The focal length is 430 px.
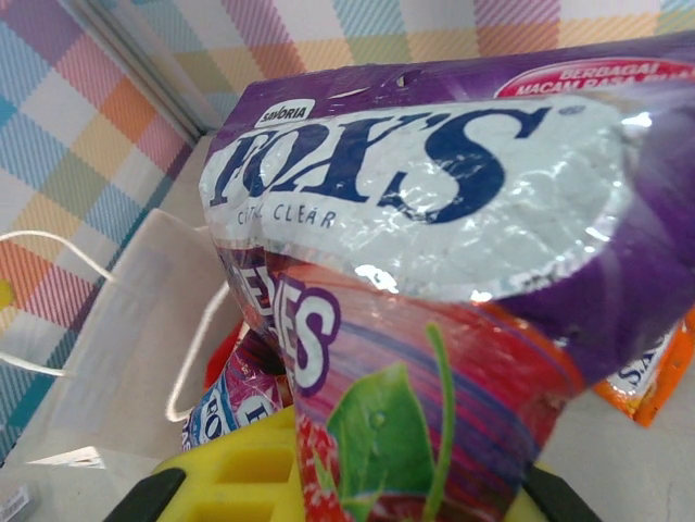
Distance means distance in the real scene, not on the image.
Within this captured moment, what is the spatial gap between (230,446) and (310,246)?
36 mm

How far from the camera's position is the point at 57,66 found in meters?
0.68

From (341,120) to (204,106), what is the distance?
85.2 cm

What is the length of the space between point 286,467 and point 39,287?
0.81 m

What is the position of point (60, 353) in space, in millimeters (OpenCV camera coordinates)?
(-506, 164, 759)

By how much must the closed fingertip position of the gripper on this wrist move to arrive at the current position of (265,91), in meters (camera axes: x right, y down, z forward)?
(-0.023, -0.082, 0.025)

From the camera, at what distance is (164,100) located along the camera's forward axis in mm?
833

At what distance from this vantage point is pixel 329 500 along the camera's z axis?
0.181ft

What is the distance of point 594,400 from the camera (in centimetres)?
41.8

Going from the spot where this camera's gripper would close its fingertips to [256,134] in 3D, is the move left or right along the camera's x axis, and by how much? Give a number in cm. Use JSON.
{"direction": "left", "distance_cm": 2.1}

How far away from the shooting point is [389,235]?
60mm

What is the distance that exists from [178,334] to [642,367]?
0.43 m

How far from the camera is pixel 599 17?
436 millimetres

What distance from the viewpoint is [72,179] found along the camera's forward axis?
0.73 meters

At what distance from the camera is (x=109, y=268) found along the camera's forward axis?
0.81 metres

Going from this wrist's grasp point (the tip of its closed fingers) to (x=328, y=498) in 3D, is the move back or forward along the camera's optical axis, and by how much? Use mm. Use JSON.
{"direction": "back", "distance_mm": 38}

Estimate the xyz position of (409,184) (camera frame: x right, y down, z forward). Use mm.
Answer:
(10, -11, 63)

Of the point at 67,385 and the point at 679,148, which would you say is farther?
the point at 67,385

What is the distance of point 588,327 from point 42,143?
82.9cm

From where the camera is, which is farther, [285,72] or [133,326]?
[285,72]

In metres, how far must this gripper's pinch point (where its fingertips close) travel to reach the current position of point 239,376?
0.03

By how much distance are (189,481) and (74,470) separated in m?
0.69

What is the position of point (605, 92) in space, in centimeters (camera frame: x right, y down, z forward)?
(3.8, -2.5, 6.1)

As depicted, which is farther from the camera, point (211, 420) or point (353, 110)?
point (211, 420)

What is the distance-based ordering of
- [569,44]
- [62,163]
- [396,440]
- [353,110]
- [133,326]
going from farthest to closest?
[62,163] > [569,44] > [133,326] > [353,110] > [396,440]

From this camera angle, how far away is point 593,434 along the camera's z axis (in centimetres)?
40.5

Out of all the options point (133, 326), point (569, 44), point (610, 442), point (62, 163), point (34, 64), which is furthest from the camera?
point (62, 163)
